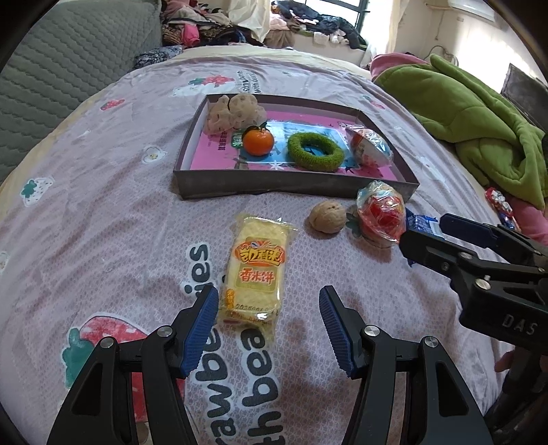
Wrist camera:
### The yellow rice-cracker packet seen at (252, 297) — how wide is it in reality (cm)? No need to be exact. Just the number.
4

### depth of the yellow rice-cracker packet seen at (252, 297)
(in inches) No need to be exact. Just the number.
5

